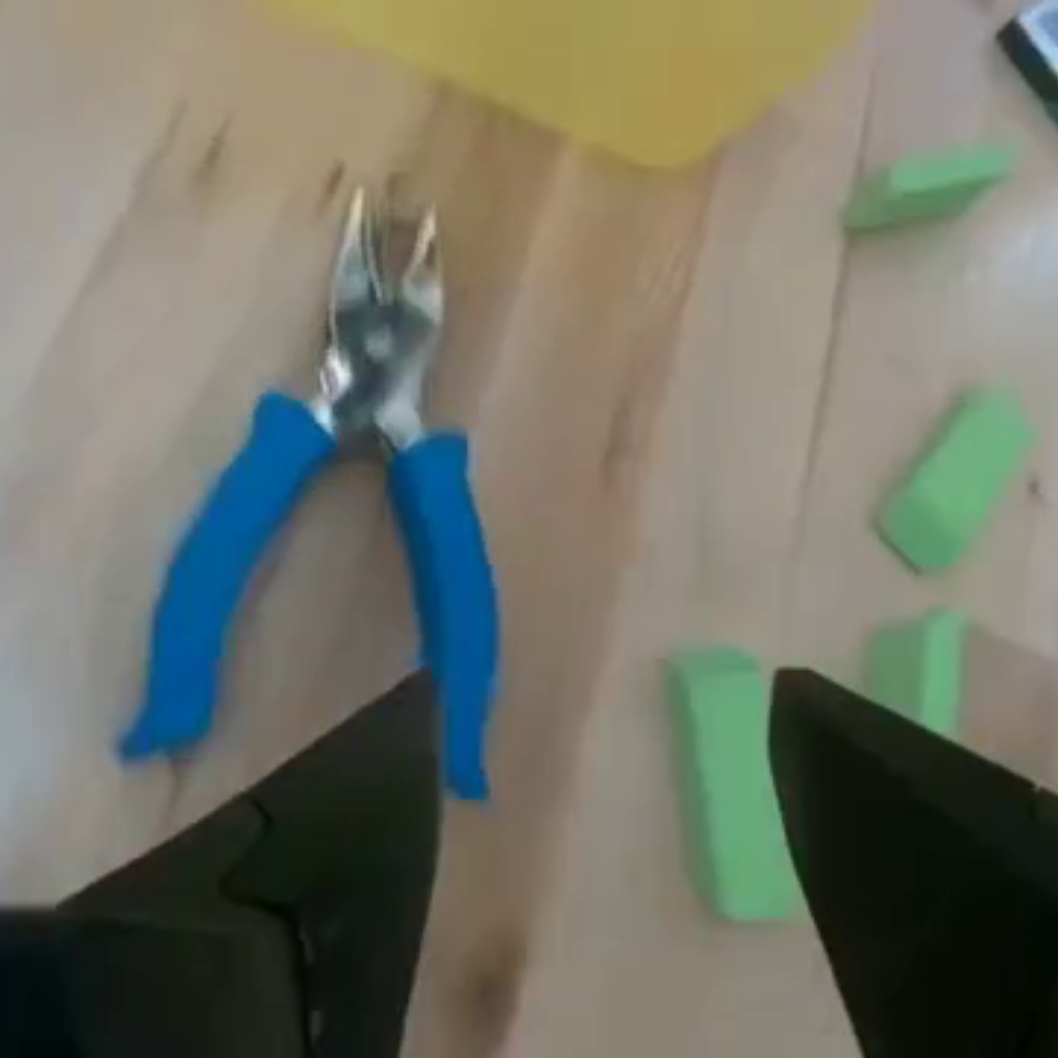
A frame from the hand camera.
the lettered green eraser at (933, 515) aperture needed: 1 inch
